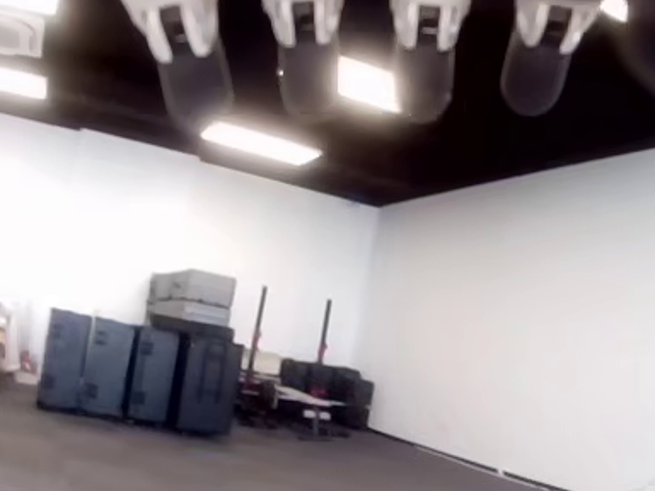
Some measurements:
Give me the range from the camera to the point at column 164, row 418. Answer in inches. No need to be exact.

203 inches

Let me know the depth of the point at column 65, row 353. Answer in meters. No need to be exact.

5.01 meters

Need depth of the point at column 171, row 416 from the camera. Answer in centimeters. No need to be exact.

517 centimeters

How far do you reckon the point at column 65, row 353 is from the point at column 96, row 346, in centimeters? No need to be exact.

25 centimeters

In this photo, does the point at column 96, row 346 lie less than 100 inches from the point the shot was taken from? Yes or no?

no

